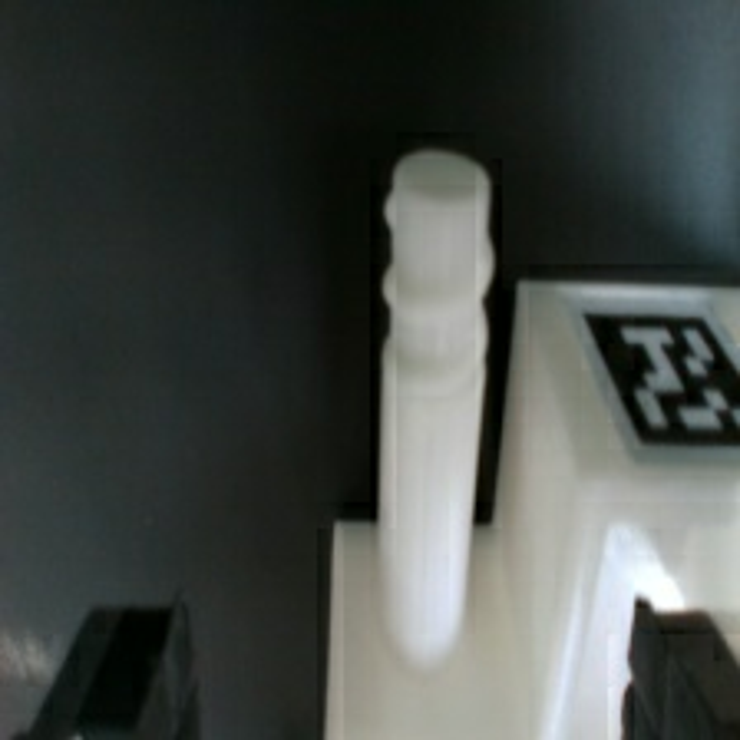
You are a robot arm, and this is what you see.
Which half of the photo should I crop off to remove the tagged white block seen at (629, 381), left or right?

Right

Tap the tagged white block seen at (629, 381) on its side farthest from the rounded white peg-like bar. Does it scoot left or right as the camera sees it?

Left

